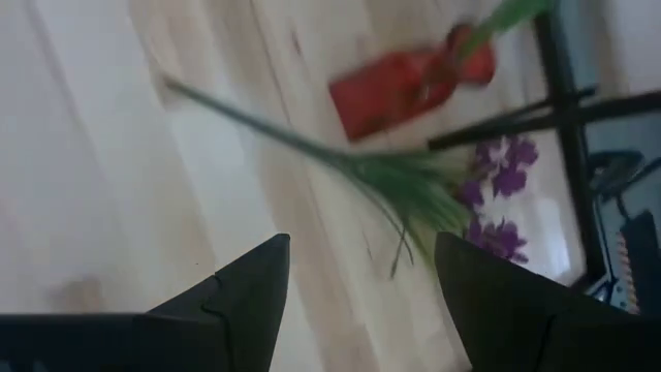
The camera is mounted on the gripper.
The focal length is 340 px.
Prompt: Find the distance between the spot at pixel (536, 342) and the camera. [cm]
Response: 6.2

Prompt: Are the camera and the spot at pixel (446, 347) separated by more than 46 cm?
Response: no

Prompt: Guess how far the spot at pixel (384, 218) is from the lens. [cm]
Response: 27.8

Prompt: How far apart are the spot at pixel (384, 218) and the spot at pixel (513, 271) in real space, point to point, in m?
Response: 0.202

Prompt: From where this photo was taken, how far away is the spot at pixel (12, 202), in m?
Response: 0.173

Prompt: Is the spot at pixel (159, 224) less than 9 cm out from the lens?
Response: no

